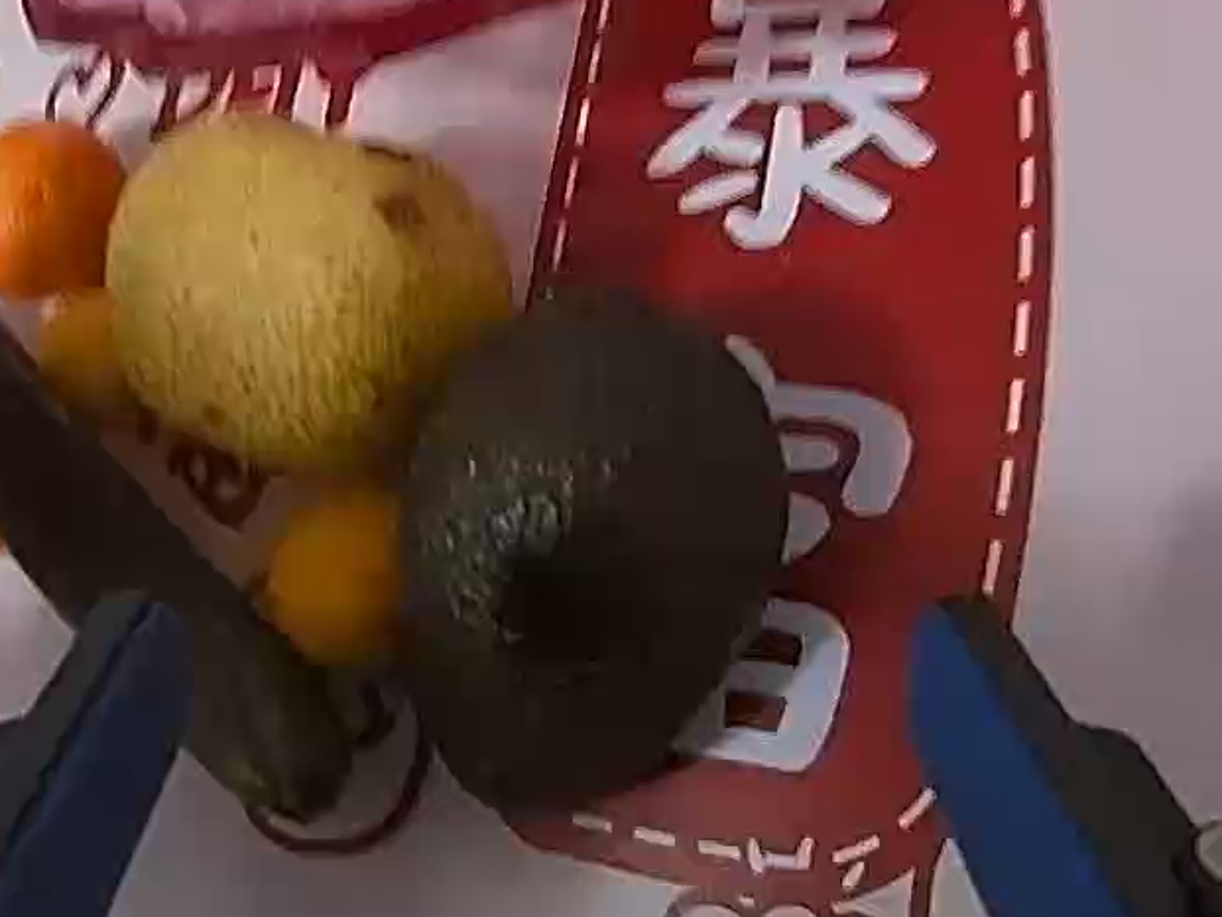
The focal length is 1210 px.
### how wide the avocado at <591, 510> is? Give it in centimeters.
5.3

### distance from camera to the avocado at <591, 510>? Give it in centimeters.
15.6

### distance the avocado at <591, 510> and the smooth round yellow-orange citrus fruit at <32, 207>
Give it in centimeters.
16.7

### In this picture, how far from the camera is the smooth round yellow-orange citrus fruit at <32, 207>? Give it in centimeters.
25.8

